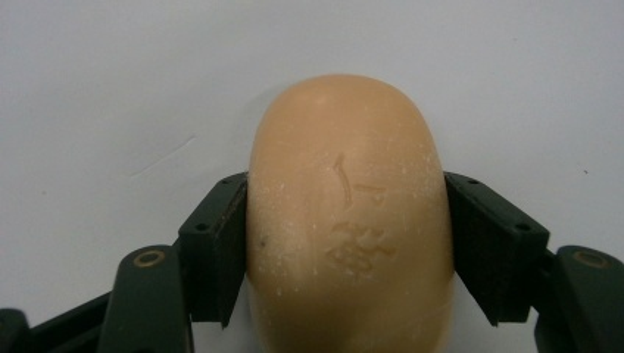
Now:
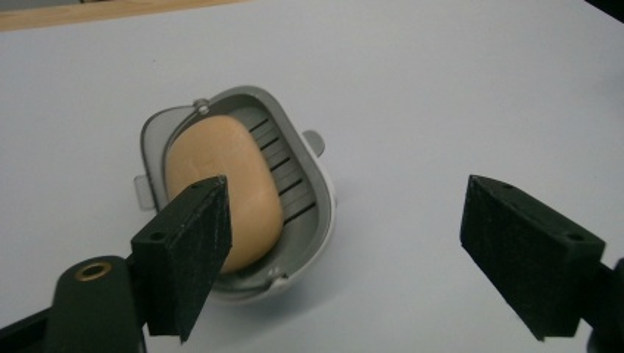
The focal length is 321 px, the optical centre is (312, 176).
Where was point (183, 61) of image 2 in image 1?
out of view
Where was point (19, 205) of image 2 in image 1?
out of view
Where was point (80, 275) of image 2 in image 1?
on the gripper
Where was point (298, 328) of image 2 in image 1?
out of view
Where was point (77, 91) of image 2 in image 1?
out of view
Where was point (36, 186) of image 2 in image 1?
out of view
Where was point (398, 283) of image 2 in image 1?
out of view
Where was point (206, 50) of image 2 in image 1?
out of view
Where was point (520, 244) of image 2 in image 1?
on the gripper
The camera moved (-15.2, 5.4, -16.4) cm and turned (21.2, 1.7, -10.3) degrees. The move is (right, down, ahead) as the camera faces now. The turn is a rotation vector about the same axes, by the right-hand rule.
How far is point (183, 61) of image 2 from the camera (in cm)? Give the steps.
In image 1: out of view, so can't triangulate
Depth by eye: about 29.8 cm
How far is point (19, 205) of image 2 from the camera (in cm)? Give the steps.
In image 1: out of view, so can't triangulate
Depth by eye: about 20.3 cm
